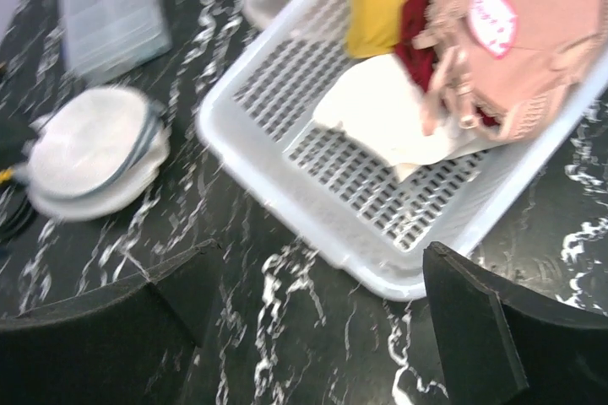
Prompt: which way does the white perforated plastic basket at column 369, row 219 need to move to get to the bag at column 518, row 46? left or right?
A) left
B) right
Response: B) right

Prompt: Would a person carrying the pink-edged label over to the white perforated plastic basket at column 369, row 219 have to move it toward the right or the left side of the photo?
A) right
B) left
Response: B) left

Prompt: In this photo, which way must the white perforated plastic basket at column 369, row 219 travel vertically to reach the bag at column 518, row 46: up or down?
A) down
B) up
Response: B) up

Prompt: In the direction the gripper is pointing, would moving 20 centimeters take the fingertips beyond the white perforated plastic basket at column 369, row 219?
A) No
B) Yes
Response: B) Yes

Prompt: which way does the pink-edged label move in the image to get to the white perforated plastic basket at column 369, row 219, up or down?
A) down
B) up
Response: A) down

